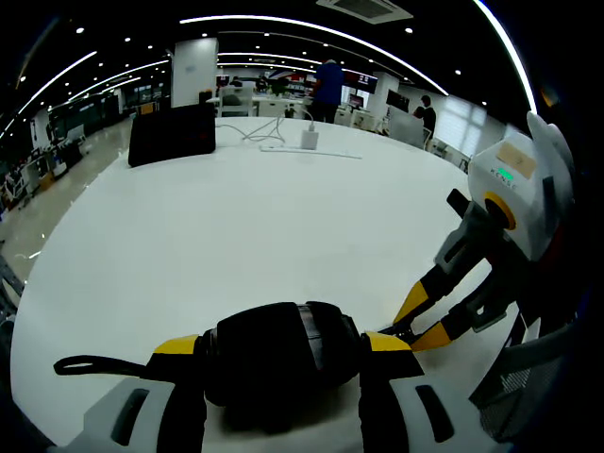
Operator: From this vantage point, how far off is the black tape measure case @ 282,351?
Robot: 6.5 centimetres
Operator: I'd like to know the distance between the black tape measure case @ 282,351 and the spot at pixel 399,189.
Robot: 46.4 centimetres
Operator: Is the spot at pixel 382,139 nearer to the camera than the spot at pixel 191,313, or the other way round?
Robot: the spot at pixel 191,313
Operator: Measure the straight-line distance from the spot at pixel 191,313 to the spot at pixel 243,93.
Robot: 301.5 centimetres
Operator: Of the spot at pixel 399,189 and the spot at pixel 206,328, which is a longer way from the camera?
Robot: the spot at pixel 399,189
